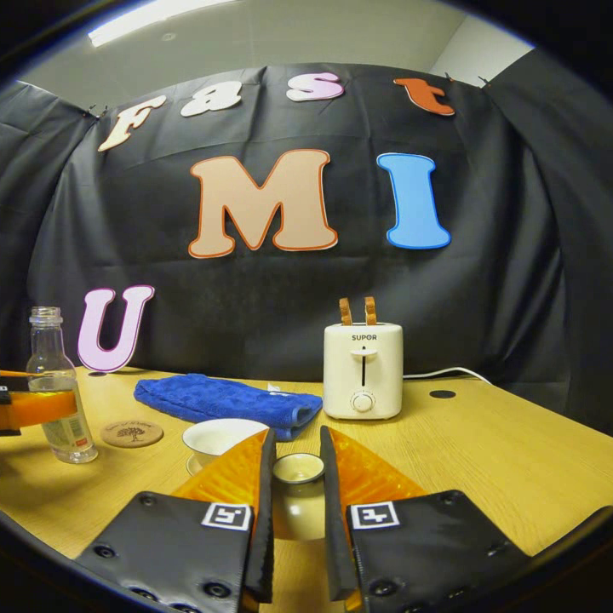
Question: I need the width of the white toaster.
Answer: 12.4 cm.

